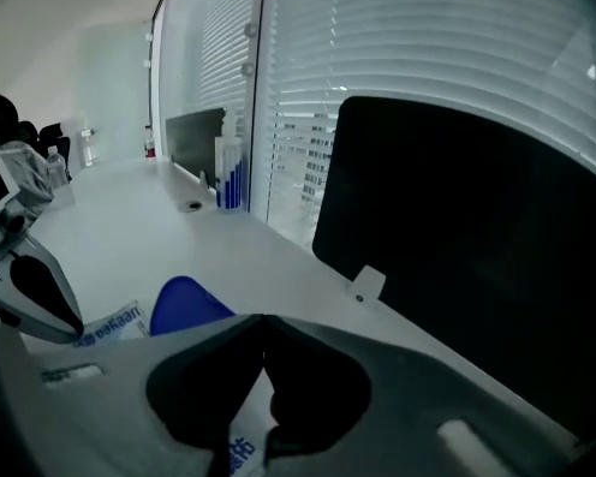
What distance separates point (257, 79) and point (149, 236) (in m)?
0.387

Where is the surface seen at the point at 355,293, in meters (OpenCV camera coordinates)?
(0.080, 0.077, 0.252)

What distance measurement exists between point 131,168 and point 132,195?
1.434 feet

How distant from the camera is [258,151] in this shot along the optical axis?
363 millimetres

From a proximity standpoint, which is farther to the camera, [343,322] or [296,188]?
[296,188]

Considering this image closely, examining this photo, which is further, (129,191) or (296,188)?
(129,191)

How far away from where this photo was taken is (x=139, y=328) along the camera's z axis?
147 mm

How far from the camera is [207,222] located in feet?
1.172

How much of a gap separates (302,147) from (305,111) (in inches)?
2.49

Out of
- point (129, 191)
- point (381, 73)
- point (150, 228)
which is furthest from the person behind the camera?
point (129, 191)

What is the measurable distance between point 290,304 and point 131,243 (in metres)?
0.307

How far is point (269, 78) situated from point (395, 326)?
458 mm

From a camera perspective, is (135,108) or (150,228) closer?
(150,228)

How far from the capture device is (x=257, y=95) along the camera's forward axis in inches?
11.72

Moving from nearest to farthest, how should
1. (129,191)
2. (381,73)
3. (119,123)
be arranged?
(381,73), (129,191), (119,123)

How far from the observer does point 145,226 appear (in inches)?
11.94

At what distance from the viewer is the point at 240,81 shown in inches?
12.65

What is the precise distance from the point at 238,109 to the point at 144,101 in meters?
1.855

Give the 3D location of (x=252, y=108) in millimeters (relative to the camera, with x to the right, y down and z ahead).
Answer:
(-85, -269, 313)

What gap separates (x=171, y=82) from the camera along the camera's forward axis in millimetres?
596

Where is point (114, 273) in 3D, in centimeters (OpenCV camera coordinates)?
(-27.7, 6.2, 19.3)

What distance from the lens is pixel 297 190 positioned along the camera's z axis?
34.3 cm

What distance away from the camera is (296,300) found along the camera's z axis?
0.235m
